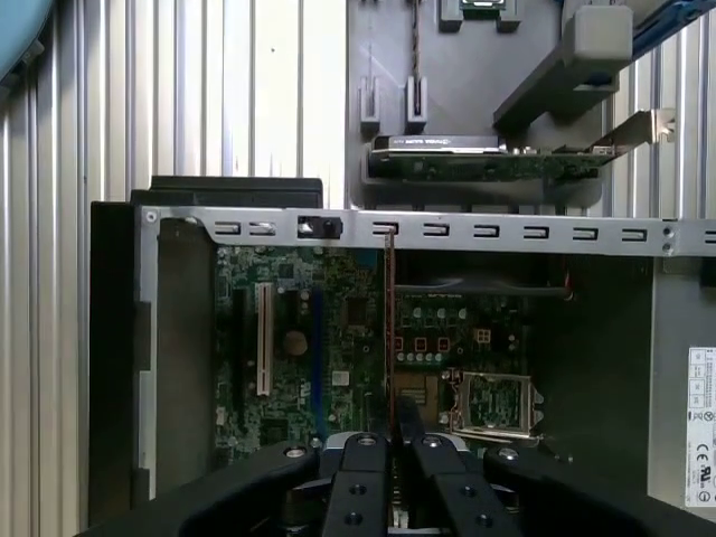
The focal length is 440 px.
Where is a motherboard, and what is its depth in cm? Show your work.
Position in the image: (302, 369)
Edge pixels: (215, 356), (526, 356)
Size in the image = 526 - 215 = 311 px
Real size ~ 24.9 cm
Distance from the camera = focal length * real size / size in the image = 440 * 24.9 / 311 = 35.2 cm
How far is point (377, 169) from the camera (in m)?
0.31
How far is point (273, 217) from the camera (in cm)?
19.2
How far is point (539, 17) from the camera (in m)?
0.35
